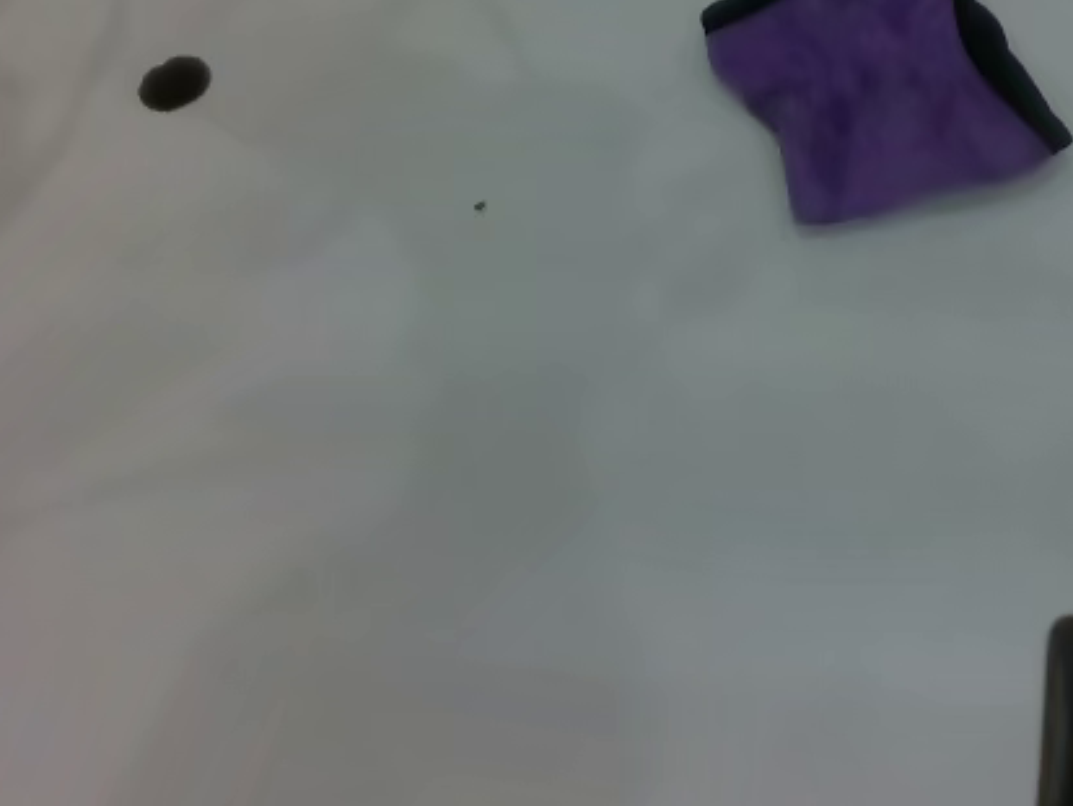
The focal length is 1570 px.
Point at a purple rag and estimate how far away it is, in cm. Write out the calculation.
Position in the image: (882, 107)
Opposite edges: (768, 129), (994, 19)
Span in pixels = sqrt((994 - 768)^2 + (129 - 19)^2) = 251 px
Physical span ≈ 9.8 cm
Distance from the camera = focal length * physical span / span in pixels = 1570 * 9.8 / 251 = 61.3 cm
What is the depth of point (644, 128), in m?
0.605
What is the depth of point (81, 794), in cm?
48.3
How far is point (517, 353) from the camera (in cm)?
55.5
